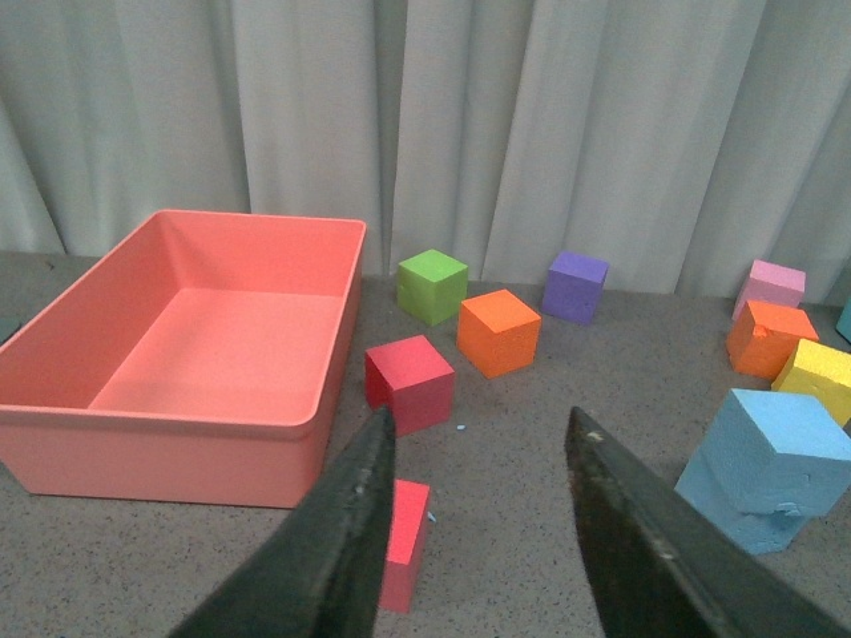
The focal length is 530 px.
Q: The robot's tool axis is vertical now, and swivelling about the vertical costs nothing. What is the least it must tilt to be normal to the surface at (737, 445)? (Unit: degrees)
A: 88
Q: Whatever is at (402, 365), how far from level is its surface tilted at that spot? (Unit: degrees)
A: 1
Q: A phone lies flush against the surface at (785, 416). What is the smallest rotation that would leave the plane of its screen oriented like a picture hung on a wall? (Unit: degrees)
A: 87
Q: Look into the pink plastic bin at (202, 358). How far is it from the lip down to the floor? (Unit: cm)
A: 10.1
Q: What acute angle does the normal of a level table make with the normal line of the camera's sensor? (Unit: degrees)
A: 57
